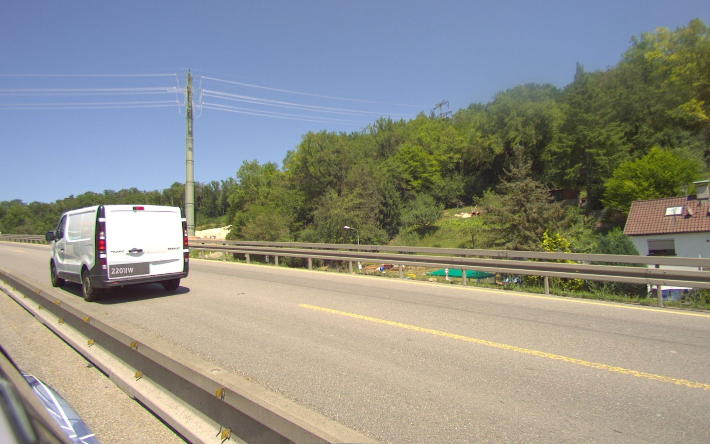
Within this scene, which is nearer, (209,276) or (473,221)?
(209,276)

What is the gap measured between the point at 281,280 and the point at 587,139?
4784cm

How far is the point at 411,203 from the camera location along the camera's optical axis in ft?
220

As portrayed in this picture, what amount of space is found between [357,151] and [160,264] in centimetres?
7432

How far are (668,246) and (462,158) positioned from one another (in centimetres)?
4739

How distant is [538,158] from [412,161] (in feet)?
73.3

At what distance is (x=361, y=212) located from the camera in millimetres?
59647

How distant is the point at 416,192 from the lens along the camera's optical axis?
7213 centimetres

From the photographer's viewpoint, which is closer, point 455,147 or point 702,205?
point 702,205

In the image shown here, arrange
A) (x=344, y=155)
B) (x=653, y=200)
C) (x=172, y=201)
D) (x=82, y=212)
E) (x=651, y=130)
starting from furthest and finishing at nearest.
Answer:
1. (x=344, y=155)
2. (x=651, y=130)
3. (x=653, y=200)
4. (x=82, y=212)
5. (x=172, y=201)

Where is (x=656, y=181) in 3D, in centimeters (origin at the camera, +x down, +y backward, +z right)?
(-387, -3751, 3125)

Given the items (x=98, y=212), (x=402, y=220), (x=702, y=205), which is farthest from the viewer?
(x=402, y=220)

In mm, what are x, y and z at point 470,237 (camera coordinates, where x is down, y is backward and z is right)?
(2353, -53913, 17705)

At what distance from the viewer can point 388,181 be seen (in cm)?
6411

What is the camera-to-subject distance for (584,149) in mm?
47564

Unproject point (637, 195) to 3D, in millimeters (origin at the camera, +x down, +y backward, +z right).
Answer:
(-2467, -37379, 29145)

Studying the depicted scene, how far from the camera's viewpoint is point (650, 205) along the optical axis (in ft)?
105

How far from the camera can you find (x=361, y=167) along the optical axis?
6157 cm

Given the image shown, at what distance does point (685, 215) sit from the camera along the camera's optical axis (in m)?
29.2

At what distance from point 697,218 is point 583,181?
108 feet

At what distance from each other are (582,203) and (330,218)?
38214mm

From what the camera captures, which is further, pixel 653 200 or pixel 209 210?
pixel 653 200

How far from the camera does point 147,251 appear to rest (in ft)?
20.7
